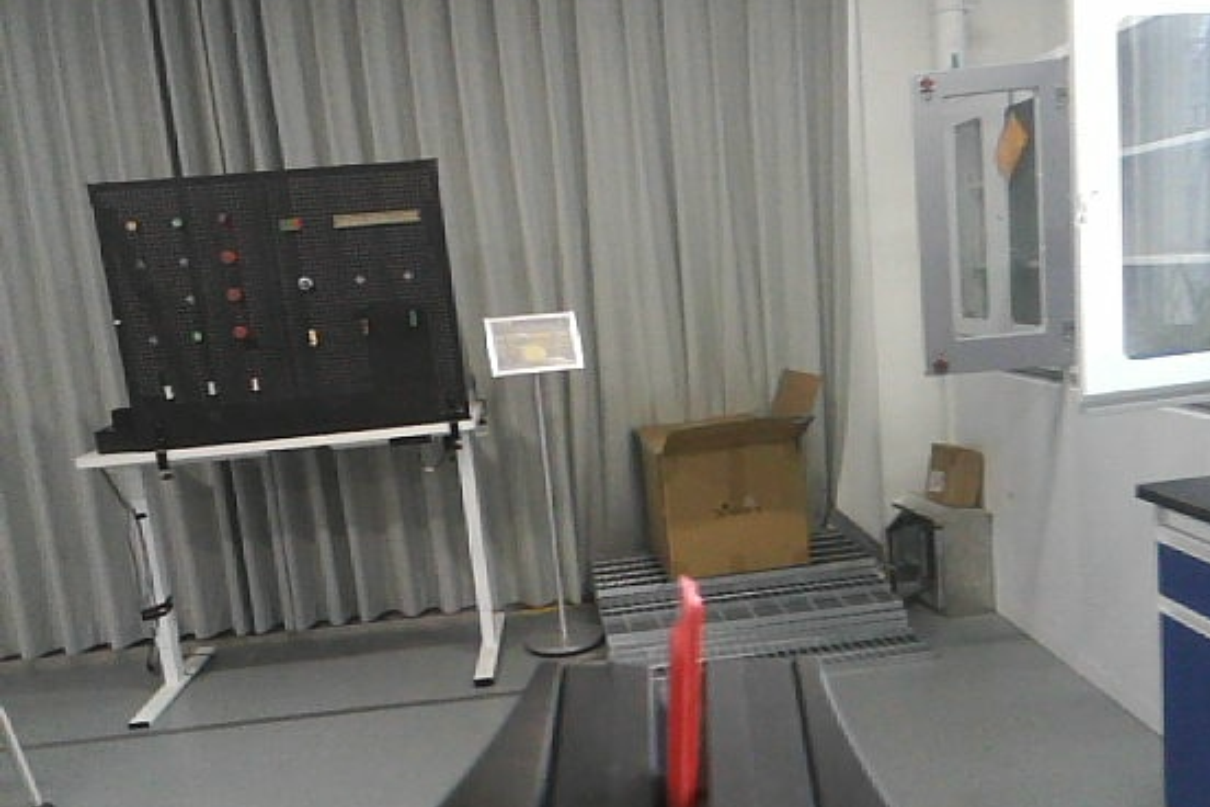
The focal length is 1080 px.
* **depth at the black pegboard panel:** 3.1m
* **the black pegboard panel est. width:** 0.9m
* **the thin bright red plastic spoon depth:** 0.1m
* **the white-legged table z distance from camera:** 3.2m
